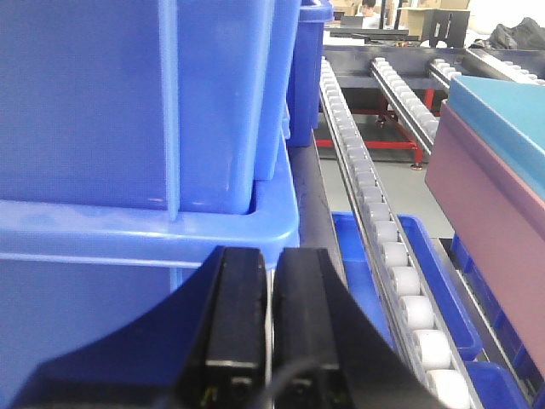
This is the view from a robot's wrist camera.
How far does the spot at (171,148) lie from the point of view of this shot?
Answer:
About 17 centimetres
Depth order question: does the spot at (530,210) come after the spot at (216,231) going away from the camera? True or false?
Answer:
True
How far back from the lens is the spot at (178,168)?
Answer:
About 18 centimetres
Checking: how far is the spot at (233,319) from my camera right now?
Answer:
About 8 centimetres
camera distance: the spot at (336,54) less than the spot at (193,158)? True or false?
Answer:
False
